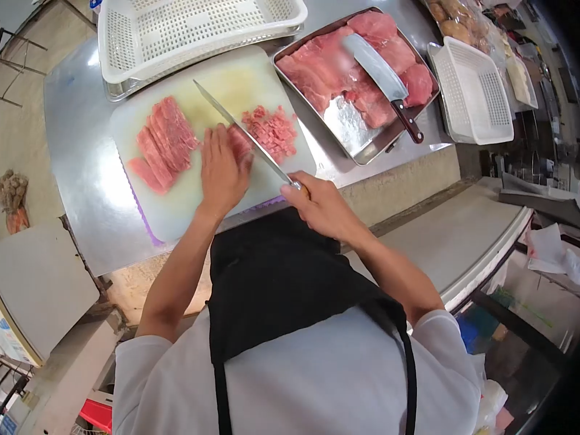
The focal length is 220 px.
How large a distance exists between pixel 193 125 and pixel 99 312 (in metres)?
1.625

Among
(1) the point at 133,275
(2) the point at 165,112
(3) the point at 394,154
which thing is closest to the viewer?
(2) the point at 165,112

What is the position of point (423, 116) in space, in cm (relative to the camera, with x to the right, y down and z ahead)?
(41.6, -29.6, 53.5)

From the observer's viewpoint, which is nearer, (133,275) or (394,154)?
(394,154)

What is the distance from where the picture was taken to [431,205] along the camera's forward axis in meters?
1.372

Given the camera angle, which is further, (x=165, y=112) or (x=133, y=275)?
(x=133, y=275)

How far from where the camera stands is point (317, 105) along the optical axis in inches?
17.05

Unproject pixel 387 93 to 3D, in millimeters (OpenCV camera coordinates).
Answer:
(241, -285, 430)

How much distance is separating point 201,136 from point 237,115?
0.093 m

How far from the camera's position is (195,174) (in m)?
0.419

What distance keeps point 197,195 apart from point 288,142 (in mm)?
217

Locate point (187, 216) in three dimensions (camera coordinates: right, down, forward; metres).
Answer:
(-0.221, -0.001, 0.447)

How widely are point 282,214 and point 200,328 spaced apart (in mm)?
302

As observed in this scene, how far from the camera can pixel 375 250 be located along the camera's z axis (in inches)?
12.54

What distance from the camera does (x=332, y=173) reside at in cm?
51.5

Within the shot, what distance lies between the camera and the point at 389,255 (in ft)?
1.052

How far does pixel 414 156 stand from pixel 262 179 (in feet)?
1.415

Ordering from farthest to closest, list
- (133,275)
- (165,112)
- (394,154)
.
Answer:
(133,275), (394,154), (165,112)

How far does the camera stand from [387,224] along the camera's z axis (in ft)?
4.644

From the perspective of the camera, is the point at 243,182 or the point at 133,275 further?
the point at 133,275

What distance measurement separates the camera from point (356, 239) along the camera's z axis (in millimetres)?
318

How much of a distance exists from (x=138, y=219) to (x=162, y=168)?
0.162 meters

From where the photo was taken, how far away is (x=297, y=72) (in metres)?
0.405
